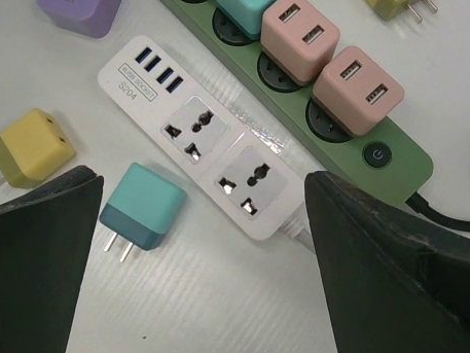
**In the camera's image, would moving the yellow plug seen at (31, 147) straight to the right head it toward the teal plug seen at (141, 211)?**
Yes.

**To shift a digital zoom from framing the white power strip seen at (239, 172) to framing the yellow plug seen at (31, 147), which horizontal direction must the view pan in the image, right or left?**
Left.

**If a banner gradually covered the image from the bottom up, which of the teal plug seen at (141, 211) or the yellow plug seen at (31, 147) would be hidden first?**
The teal plug.

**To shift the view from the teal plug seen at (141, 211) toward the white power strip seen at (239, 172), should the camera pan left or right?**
Right.

